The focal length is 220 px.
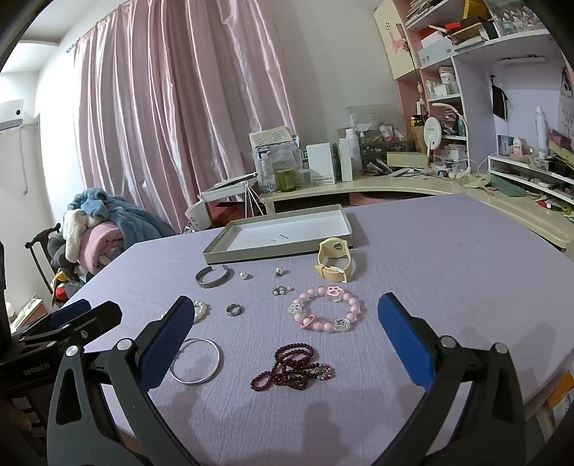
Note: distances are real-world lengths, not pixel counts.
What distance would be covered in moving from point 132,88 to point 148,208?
874 mm

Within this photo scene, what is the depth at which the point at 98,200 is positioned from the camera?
0.88 m

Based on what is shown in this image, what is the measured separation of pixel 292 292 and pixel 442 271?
22.8 cm

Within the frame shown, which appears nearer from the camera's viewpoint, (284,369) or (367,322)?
(284,369)

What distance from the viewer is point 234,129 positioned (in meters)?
1.16

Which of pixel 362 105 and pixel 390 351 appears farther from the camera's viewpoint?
pixel 362 105

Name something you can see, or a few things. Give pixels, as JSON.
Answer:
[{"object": "yellow watch strap", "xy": [334, 265]}, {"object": "pink bead bracelet", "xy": [325, 308]}]

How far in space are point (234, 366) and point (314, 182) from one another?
88.5 cm

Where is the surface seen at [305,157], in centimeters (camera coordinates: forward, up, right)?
(98.1, 35.2, 8.5)

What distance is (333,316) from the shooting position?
247 mm

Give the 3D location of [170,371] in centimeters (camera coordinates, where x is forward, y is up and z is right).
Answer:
(19.4, -16.0, -13.5)

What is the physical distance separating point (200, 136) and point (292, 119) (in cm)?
54.7

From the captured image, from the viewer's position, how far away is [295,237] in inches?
18.74

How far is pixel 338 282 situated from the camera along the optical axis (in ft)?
1.01

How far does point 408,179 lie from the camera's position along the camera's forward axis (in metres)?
0.85

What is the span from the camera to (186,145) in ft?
3.70

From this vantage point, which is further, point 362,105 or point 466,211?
point 362,105

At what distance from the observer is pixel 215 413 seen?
0.15 metres
